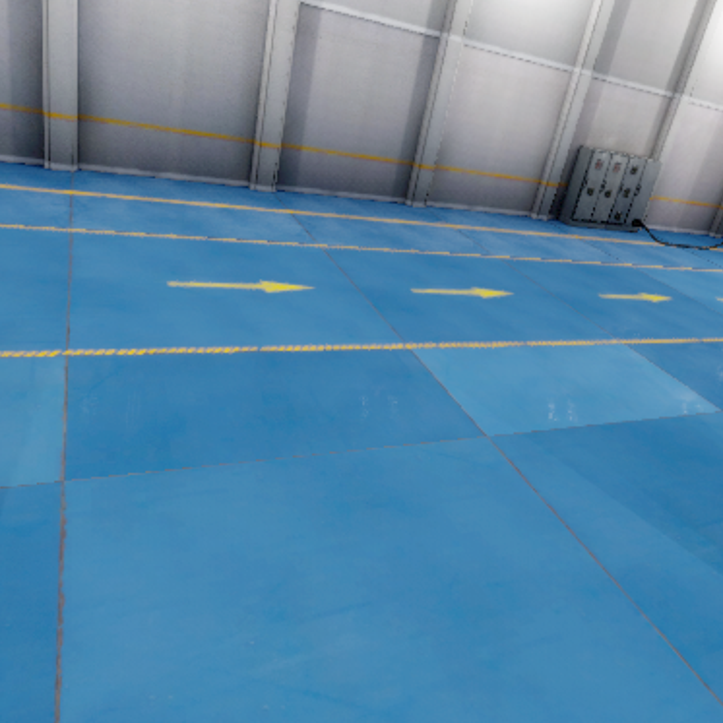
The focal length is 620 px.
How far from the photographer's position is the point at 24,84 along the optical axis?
38.7 ft

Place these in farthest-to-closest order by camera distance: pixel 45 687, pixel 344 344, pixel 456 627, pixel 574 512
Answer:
pixel 344 344
pixel 574 512
pixel 456 627
pixel 45 687

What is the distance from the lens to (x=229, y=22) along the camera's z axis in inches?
486

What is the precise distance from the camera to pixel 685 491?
6.43 metres

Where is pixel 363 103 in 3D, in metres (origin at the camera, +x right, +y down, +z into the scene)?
(0.09, -6.04, 14.11)

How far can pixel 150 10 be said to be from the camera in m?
11.8

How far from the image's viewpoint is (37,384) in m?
6.19

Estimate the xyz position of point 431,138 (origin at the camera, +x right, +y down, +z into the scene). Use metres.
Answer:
(1.77, -5.55, 14.88)

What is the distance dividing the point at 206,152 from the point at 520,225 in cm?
808

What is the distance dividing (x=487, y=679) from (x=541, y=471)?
2.56 meters

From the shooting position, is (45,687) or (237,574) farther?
(237,574)

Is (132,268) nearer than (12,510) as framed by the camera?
No

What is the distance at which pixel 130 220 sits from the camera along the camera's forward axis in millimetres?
10754

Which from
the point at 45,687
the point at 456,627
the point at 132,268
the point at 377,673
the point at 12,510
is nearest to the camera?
the point at 45,687

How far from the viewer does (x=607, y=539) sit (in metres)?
5.55

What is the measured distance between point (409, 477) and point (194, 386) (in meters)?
2.43

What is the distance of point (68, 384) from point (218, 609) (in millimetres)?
3043

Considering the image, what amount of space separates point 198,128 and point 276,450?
381 inches

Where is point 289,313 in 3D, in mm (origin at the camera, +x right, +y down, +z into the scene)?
(-946, -695, 8605)

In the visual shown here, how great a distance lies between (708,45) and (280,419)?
1755cm

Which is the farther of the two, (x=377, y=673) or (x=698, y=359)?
(x=698, y=359)

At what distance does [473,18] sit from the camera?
45.8 ft

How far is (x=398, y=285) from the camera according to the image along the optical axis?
1032 centimetres
